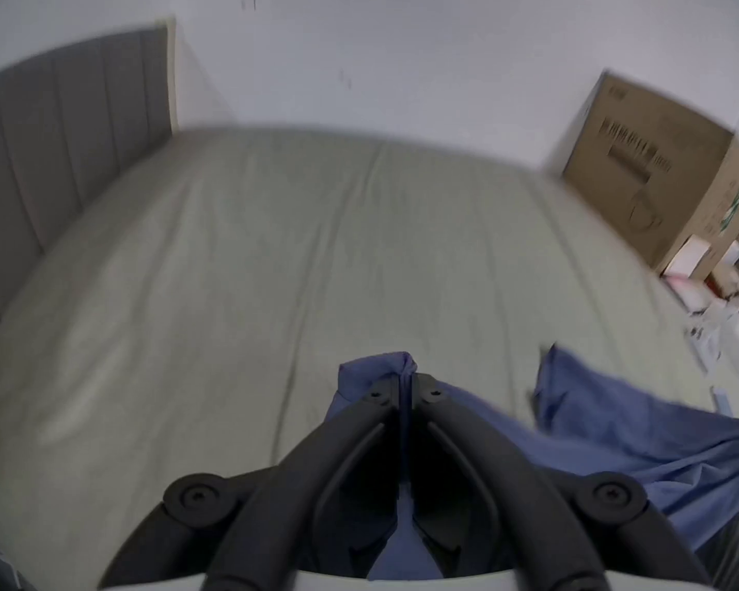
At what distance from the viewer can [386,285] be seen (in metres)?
0.411

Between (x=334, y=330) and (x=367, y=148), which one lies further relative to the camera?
(x=367, y=148)

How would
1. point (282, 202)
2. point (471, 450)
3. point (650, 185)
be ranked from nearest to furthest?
point (471, 450)
point (282, 202)
point (650, 185)

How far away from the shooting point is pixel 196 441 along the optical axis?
0.780 ft

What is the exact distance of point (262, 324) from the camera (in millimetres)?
340

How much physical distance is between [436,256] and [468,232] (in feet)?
0.391

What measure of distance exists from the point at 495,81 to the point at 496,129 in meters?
0.180

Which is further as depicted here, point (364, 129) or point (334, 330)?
point (364, 129)

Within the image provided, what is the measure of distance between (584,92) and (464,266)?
0.979 metres

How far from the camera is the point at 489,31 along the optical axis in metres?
0.597

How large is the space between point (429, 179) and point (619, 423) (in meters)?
0.644

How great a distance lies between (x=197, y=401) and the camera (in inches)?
10.42

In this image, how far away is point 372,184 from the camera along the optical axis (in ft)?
1.992

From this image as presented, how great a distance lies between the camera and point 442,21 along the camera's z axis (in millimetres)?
588

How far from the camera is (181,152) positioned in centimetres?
61.9

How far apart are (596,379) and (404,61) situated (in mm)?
937

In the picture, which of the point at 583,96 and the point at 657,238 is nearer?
the point at 657,238

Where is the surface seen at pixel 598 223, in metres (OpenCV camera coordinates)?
(0.720, -0.208, 0.718)

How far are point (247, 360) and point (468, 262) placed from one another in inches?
14.39

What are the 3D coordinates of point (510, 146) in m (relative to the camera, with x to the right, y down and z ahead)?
(0.522, -0.547, 0.909)

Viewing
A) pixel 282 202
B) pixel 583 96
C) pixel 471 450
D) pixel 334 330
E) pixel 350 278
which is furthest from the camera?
pixel 583 96

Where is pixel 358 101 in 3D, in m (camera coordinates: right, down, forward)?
(-0.048, -0.604, 0.788)

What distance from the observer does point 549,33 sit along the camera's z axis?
0.565m
